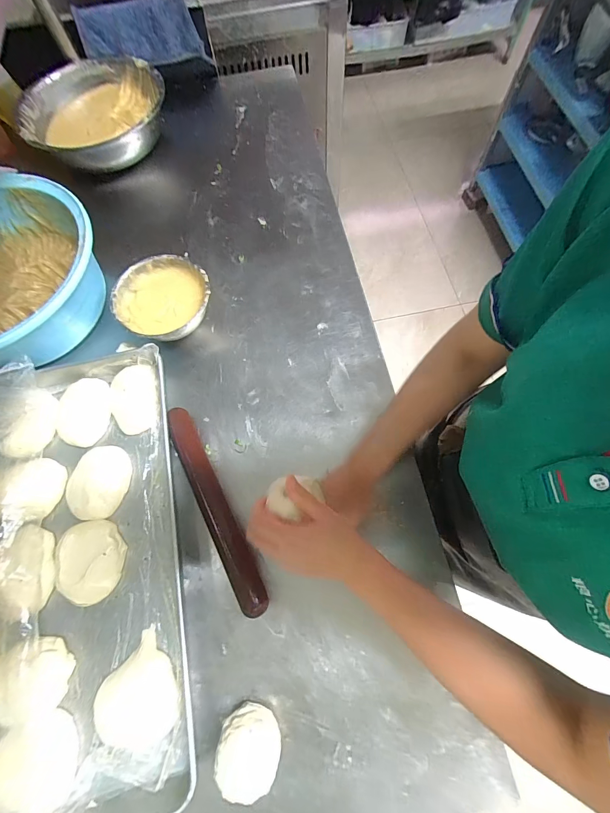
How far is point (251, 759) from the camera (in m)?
0.378
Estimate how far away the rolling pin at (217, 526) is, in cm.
50.4
